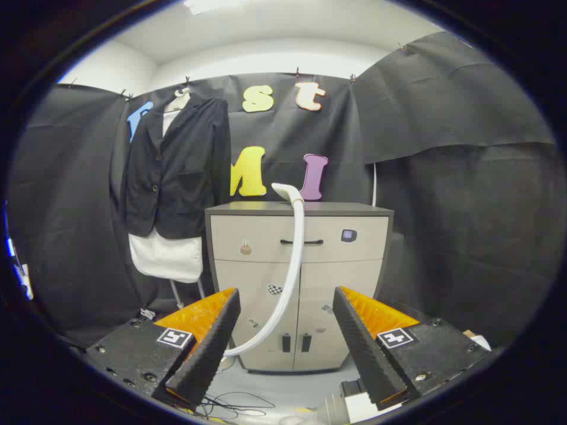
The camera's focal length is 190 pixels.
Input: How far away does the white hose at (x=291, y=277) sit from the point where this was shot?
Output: 38.8 centimeters
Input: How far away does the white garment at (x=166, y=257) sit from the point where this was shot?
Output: 54.2 centimeters
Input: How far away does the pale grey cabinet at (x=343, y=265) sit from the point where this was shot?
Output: 51.2 centimeters
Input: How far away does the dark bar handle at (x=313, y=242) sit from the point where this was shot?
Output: 49.2 centimeters
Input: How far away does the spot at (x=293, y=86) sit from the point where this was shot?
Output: 98.7 centimeters
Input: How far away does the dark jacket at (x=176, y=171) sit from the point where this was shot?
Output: 55.0 centimeters
